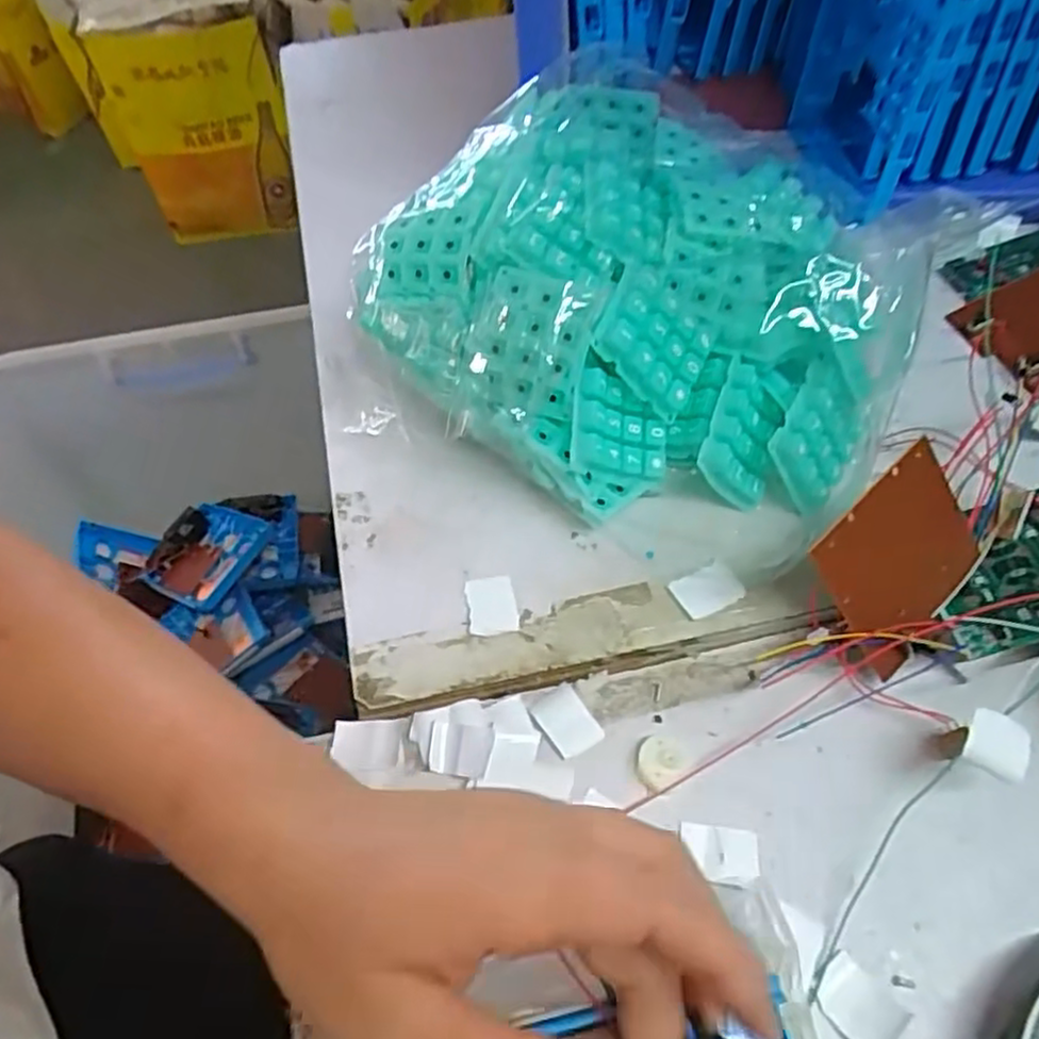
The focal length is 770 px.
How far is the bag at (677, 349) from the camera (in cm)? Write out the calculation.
Opposite edges: (390, 209), (858, 497)
Real size ≈ 27.1 cm
Size in pixels = √((858 − 390)² + (497 − 209)²) = 550 px
Depth = focal length × real size / size in pixels = 770 × 27.1 / 550 = 37.9 cm
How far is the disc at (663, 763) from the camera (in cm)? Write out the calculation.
Opposite edges: (659, 734), (659, 792)
Real size ≈ 2.4 cm
Size in pixels = 792 − 734 = 58 px
Depth = focal length × real size / size in pixels = 770 × 2.4 / 58 = 31.9 cm
